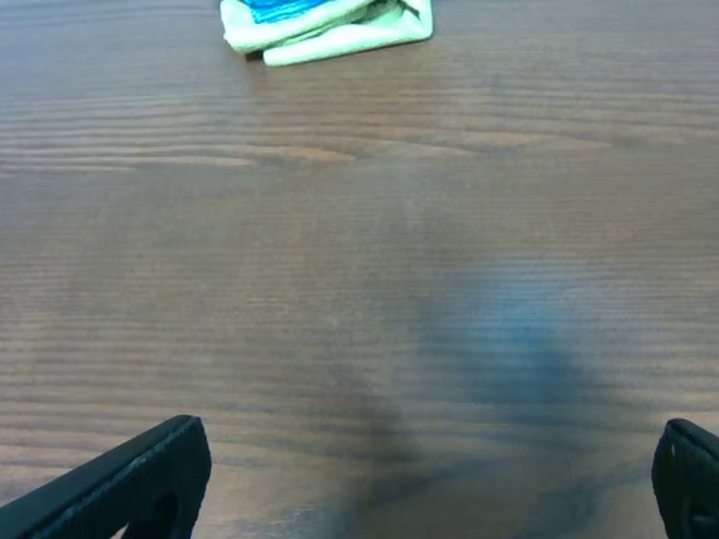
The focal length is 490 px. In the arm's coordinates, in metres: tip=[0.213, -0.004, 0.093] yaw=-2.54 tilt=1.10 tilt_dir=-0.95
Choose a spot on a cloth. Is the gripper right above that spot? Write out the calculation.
Cloth: pixel (304, 30)
Where the gripper would land: (430, 533)
Error right in the image ~ -0.091 m
Error up in the image ~ 0.317 m
Image right, in the arm's axes = (cos(yaw), sin(yaw)) = (cos(-2.54), sin(-2.54)) = (-0.824, -0.566)
Image up, in the arm's axes = (-sin(yaw), cos(yaw)) = (0.566, -0.824)
Move = error right * image right + error up * image up = -0.091 * (-0.824, -0.566) + 0.317 * (0.566, -0.824) = (0.254, -0.210) m
Target = tip + move = (0.213, -0.004) + (0.254, -0.210) = (0.467, -0.214) m
Length of the move = sqrt(0.254**2 + (-0.210)**2) = 0.330 m
Lined up (within 0.02 m)? 0.330 >= 0.02, so no
